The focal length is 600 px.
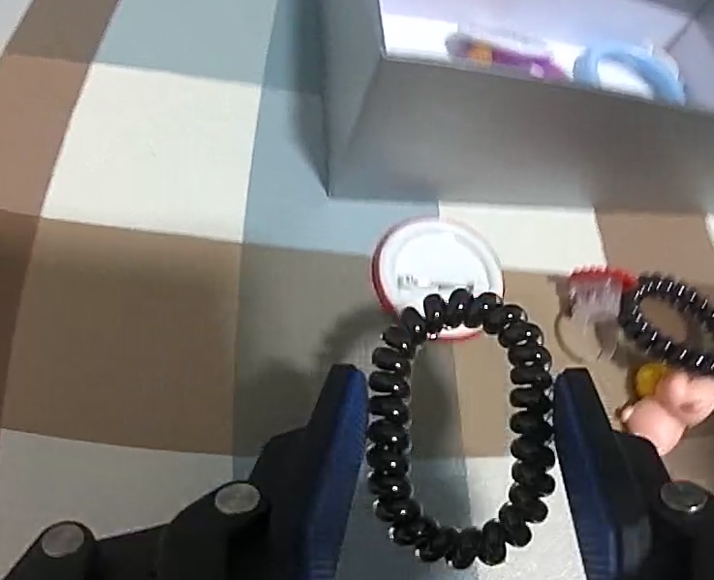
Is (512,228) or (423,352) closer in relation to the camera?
(423,352)

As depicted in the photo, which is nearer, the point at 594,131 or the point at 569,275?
the point at 594,131

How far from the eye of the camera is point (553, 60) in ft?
0.73

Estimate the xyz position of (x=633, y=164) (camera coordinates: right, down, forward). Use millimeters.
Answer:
(94, -43, 187)

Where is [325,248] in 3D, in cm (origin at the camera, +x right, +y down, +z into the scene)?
(-1.0, -1.3, 18.2)

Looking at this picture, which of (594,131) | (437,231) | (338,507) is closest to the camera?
(338,507)

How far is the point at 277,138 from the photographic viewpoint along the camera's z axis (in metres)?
0.20

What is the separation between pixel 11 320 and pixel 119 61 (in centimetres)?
10.0

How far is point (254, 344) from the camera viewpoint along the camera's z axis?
0.16 meters

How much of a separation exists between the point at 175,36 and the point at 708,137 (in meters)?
0.20

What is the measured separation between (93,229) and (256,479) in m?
0.11

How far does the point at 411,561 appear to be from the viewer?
0.15 metres

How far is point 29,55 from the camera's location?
183 mm

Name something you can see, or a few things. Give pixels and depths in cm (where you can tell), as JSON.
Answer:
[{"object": "red-and-clear clip", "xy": [591, 295]}, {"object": "small pink doll charm", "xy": [676, 405], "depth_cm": 16.4}, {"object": "open grey box", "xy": [555, 153], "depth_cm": 17.9}, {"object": "black bead bracelet", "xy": [681, 324]}, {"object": "black spiral bracelet", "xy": [455, 434]}, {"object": "blue ring", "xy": [628, 71]}]

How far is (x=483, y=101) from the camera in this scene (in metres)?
0.15

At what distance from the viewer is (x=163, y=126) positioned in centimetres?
18.6

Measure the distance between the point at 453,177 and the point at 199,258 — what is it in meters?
0.08

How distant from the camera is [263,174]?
0.19m
